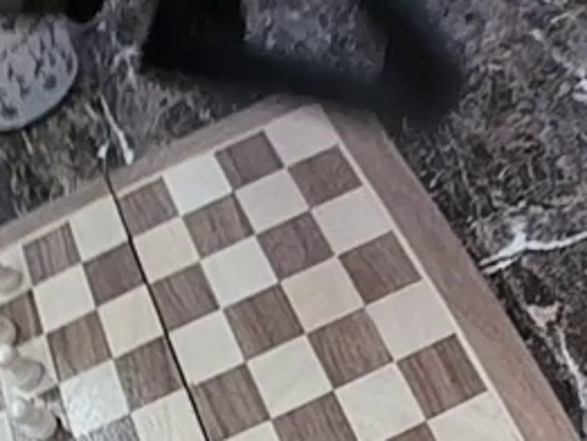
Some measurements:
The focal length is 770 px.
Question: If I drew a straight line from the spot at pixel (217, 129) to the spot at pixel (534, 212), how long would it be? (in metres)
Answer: 0.176 metres

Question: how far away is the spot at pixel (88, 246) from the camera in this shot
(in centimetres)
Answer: 39.3 centimetres

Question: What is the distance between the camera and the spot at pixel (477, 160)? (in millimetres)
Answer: 414 millimetres

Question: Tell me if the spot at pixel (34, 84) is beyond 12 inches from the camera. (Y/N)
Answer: Y

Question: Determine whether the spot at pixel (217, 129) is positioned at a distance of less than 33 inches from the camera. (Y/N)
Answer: Y

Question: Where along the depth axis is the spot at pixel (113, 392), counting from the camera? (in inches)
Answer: 13.5 inches

